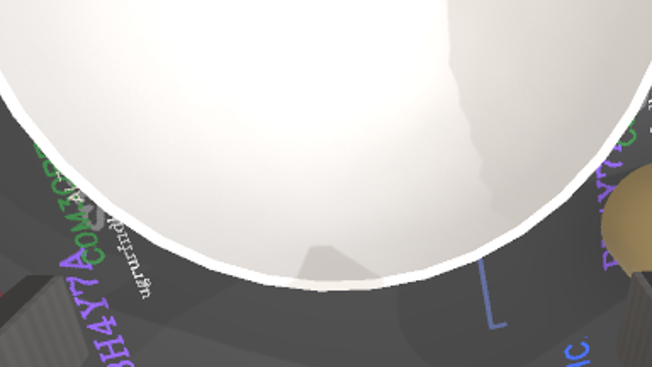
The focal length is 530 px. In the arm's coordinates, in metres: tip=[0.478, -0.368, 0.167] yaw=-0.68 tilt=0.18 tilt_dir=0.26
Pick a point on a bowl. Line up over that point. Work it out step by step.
Bowl: at (289, 62)
Where the gripper would land: (346, 178)
Error right in the picture ≈ -0.018 m
Error up in the picture ≈ 0.038 m
Picture right, in the arm's axes = (cos(yaw), sin(yaw)) = (cos(-0.68), sin(-0.68)) = (0.778, -0.629)
Picture up, in the arm's axes = (-sin(yaw), cos(yaw)) = (0.629, 0.778)
Move = error right × picture right + error up × picture up = -0.018 × (0.778, -0.629) + 0.038 × (0.629, 0.778) = (0.010, 0.041) m
New position = tip + move = (0.478, -0.368) + (0.010, 0.041) = (0.488, -0.327) m
Length of the move = √(0.010² + 0.041²) = 0.042 m
Lined up before moving (within 0.02 m)? 0.042 ≥ 0.02, so no
